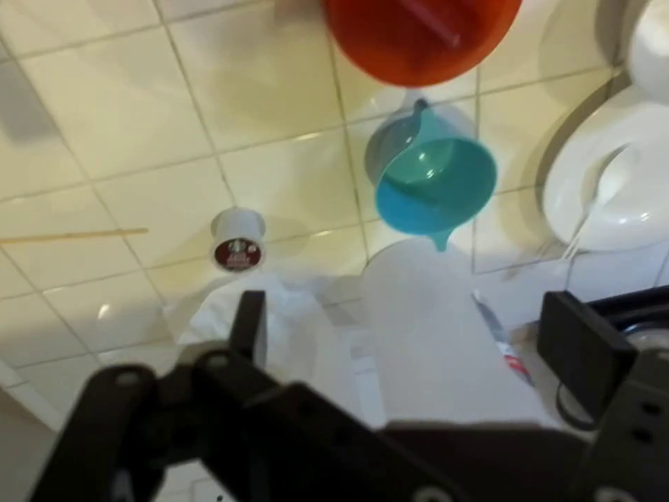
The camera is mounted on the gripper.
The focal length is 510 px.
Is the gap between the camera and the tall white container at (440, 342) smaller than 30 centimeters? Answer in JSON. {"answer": false}
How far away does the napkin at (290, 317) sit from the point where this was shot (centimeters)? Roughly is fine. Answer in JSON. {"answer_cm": 56}
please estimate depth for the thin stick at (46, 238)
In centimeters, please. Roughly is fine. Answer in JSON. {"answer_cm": 46}
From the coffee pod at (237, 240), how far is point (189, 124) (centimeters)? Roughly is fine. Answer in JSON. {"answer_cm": 10}
